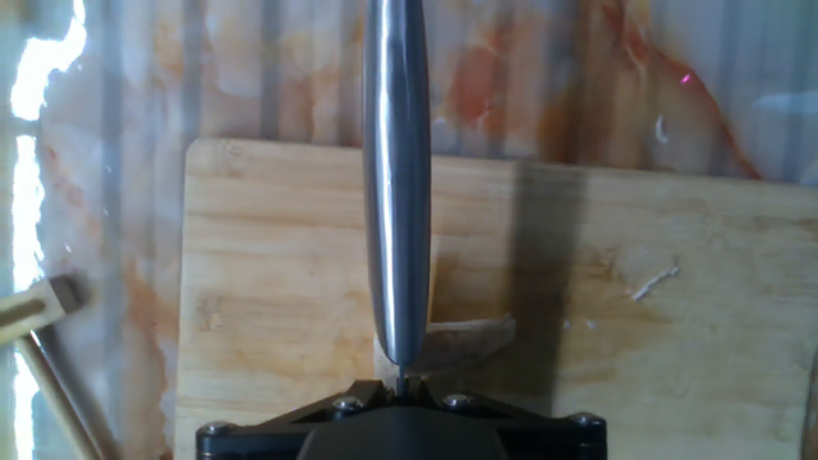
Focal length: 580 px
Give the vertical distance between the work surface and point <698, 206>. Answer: Approx. 0.6 in.
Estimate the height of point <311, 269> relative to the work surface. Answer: Approx. 0.7 in.
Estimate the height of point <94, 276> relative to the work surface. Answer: Approx. 0.0 in.
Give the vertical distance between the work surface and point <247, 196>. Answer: Approx. 0.7 in.
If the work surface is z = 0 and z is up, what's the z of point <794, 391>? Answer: Approx. 0.6 in.
